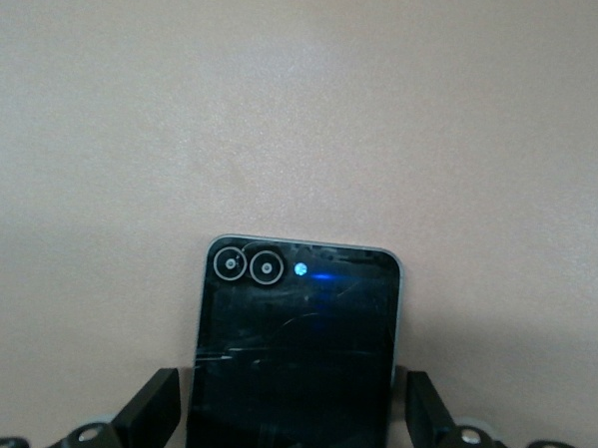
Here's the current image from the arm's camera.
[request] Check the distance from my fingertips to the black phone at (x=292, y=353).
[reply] approximately 2.8 cm
